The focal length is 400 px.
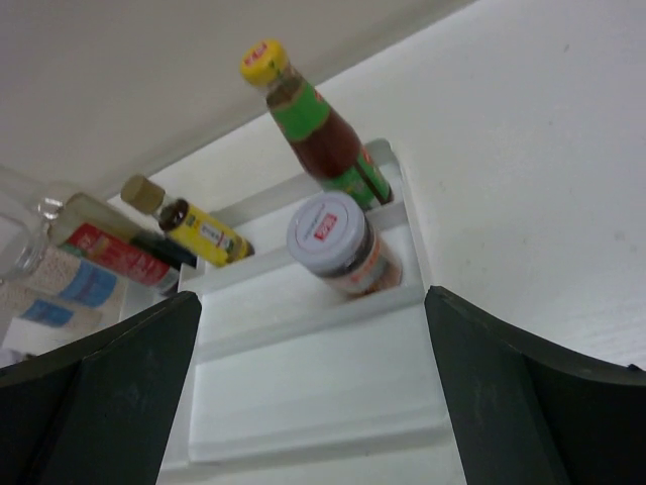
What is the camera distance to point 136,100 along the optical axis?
1.939 ft

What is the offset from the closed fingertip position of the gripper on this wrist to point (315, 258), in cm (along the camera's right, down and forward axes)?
(-0.2, -1.1, 13.2)

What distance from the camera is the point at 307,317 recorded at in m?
0.349

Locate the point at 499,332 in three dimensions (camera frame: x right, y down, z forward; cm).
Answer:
(4.2, 2.1, 9.5)

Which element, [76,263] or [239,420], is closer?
[239,420]

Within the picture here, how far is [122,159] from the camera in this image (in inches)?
27.17

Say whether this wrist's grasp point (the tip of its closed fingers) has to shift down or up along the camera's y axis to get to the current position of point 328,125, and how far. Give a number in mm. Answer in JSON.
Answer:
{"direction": "up", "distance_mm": 109}

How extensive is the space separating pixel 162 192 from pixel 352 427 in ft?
0.842

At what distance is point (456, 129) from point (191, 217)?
0.274m

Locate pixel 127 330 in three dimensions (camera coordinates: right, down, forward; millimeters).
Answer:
(-51, 22, 102)

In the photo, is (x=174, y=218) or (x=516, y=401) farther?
(x=174, y=218)

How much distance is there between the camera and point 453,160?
0.379 metres

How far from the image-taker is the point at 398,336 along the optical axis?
32.5 cm

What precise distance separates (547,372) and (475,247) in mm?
274

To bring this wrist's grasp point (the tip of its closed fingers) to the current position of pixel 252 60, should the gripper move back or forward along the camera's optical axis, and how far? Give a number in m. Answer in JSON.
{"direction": "forward", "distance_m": 0.109}

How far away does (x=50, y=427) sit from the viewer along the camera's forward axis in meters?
0.070

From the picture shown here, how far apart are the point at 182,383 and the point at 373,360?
0.723ft

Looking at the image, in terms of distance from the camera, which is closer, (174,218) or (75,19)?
(174,218)

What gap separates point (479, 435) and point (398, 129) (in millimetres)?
381

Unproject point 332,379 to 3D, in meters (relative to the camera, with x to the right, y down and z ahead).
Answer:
(0.007, 0.113, 0.337)

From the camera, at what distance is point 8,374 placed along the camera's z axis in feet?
0.245

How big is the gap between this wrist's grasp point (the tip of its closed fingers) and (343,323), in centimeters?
21.3

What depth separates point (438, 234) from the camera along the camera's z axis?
35.1cm

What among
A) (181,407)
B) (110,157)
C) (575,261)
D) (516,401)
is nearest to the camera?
(516,401)

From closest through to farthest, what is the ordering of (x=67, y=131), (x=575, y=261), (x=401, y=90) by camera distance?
(x=575, y=261) → (x=401, y=90) → (x=67, y=131)

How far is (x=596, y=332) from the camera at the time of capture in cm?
26.1

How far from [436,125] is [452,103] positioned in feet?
0.100
